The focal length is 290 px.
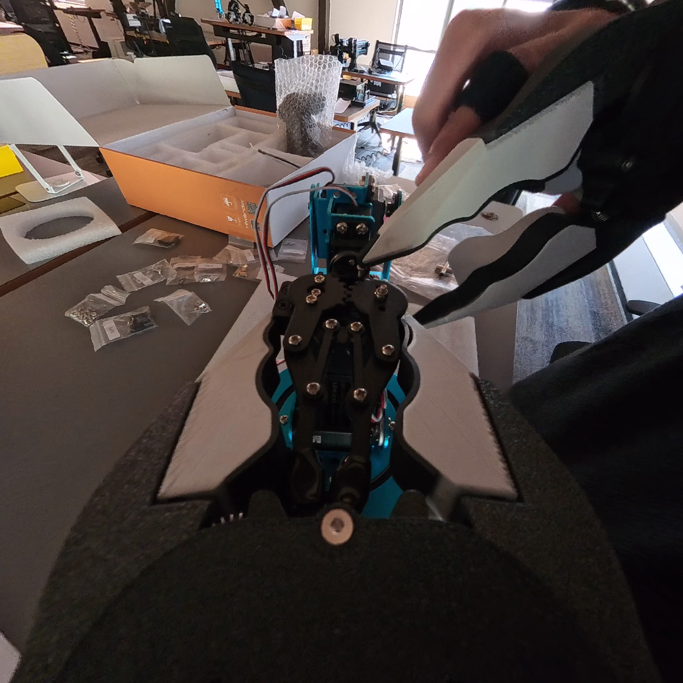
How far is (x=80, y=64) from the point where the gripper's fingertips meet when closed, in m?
0.906

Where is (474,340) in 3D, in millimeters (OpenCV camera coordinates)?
(161, -2, 349)

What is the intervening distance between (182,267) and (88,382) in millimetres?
186

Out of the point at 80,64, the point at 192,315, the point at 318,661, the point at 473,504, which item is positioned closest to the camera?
the point at 318,661

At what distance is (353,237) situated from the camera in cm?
15.1

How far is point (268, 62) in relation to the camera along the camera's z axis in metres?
4.479

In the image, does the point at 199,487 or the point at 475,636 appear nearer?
the point at 475,636

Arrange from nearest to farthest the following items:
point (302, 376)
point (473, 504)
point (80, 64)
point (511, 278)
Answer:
point (473, 504), point (302, 376), point (511, 278), point (80, 64)

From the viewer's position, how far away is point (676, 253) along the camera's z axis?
6.360 feet

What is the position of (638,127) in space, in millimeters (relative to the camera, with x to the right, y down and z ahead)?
(113, -82, 109)

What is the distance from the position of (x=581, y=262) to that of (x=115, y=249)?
0.527 m

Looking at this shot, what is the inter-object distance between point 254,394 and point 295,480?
0.027 meters

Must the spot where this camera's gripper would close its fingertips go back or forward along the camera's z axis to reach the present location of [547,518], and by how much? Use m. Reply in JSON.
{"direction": "back", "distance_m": 0.096}

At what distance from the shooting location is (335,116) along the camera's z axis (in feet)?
7.020

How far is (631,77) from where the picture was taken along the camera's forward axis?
0.102 meters

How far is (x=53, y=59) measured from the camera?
2326mm

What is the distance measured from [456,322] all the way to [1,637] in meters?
0.445

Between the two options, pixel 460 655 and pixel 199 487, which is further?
pixel 199 487

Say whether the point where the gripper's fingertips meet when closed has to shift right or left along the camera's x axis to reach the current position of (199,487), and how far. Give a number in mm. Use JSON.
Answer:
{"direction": "left", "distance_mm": 31}

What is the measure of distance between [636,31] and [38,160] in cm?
182.8

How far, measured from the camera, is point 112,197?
19.93 inches

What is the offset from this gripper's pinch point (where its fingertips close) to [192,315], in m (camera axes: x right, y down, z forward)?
(-0.177, -0.016, 0.187)

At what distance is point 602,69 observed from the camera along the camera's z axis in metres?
0.099

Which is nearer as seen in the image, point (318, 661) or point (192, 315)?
point (318, 661)

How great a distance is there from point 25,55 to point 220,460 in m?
1.460

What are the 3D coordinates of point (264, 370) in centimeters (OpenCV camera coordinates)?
(-2.6, 1.0, 9.6)

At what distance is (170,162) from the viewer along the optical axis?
0.456 metres
